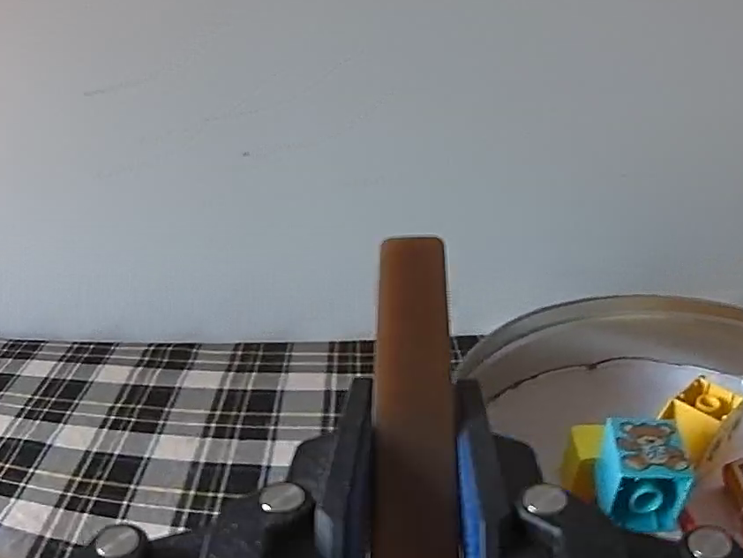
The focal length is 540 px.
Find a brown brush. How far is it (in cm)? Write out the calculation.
Pixel: (412, 403)
Opposite edges: (375, 459), (454, 459)
Span in pixels = 454 - 375 = 79 px
True span ≈ 1.5 cm
Distance from the camera = focal length · true span / span in pixels = 540 · 1.5 / 79 = 10.3 cm
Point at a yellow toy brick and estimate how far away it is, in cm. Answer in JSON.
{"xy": [584, 443], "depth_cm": 23.3}
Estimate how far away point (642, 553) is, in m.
0.07
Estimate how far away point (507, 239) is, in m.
0.38
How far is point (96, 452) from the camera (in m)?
0.26
